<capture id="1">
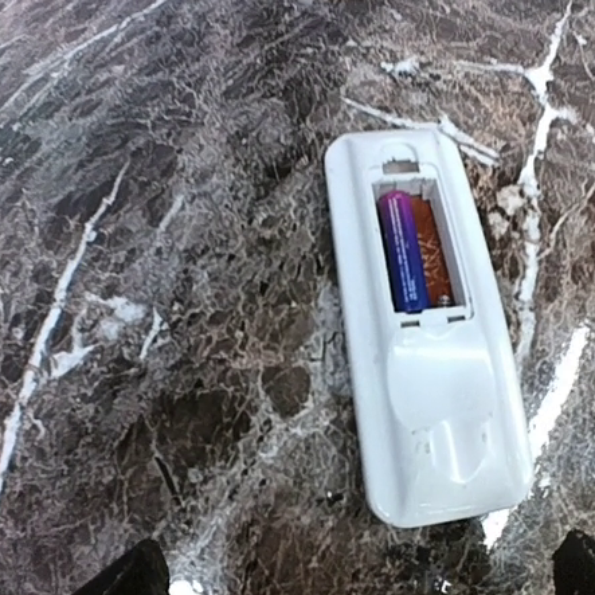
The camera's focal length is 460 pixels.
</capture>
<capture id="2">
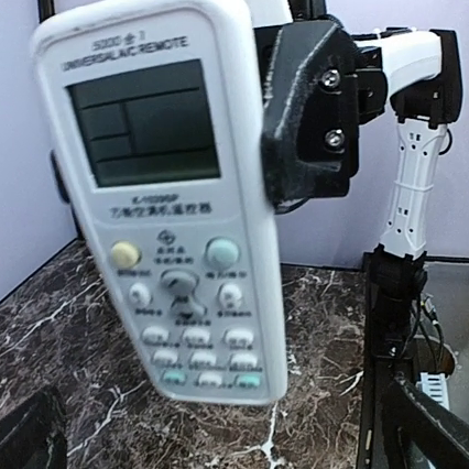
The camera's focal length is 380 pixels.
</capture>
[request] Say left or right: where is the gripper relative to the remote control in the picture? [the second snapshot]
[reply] right
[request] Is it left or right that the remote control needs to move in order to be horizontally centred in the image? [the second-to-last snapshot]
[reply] left
